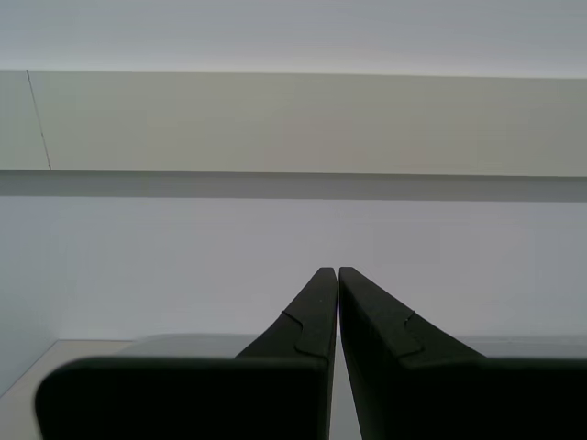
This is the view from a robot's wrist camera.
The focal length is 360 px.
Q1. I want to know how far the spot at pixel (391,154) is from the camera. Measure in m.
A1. approximately 0.436 m

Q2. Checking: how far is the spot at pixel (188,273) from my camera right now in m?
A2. approximately 0.554 m

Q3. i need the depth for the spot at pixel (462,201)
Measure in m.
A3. approximately 0.511 m

